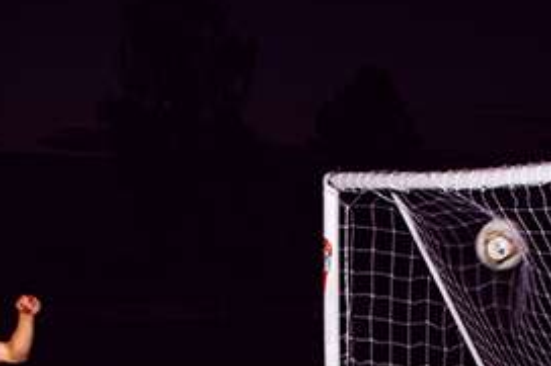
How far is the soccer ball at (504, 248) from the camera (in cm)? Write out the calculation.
Opposite edges: (499, 217), (499, 272)
True span ≈ 27.9 cm
Span in pixels = 272 - 217 = 55 px
Focal length ≈ 1450 px
Depth = focal length * true span / span in pixels = 1450 * 27.9 / 55 = 735.5 cm
